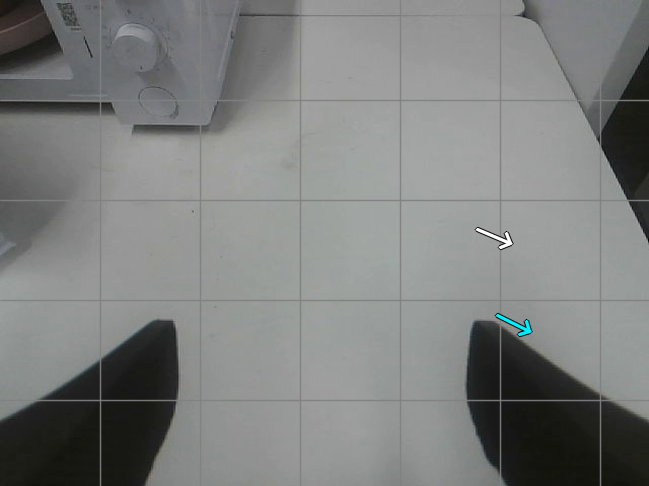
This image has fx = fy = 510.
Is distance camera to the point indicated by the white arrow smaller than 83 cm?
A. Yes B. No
A.
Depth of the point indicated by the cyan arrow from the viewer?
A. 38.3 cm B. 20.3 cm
A.
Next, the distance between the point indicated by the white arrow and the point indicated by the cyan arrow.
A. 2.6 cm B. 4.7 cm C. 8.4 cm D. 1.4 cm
C.
